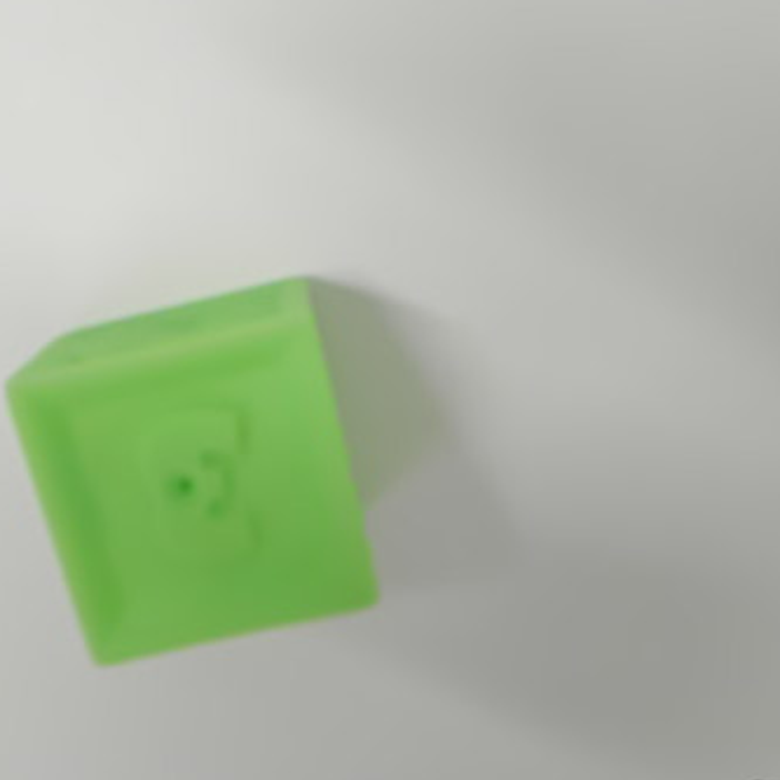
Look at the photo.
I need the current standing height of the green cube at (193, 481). approximately 5.3 centimeters
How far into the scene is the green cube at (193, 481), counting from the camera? approximately 20.6 centimeters
